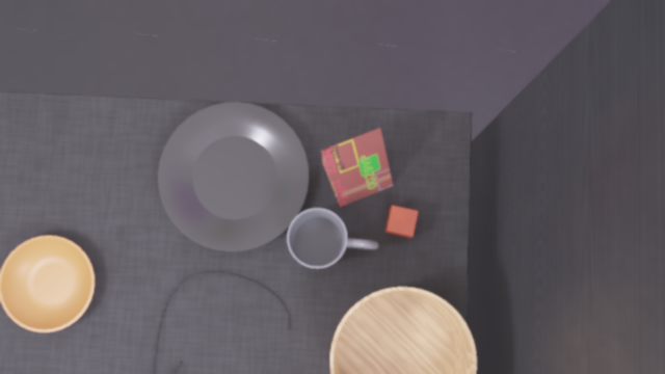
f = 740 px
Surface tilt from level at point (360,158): 59 deg
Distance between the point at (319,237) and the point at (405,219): 11.9 cm
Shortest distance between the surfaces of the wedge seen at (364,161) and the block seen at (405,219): 2.7 cm
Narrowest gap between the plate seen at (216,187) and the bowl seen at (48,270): 11.6 cm
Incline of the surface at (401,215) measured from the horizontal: 0 deg
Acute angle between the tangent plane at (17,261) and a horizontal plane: 51 deg
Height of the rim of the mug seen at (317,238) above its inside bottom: 7.3 cm
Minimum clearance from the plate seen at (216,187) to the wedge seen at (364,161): 2.0 cm
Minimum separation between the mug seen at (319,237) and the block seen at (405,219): 2.2 cm
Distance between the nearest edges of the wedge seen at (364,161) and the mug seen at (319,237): 2.1 cm
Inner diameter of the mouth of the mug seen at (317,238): 7.1 cm
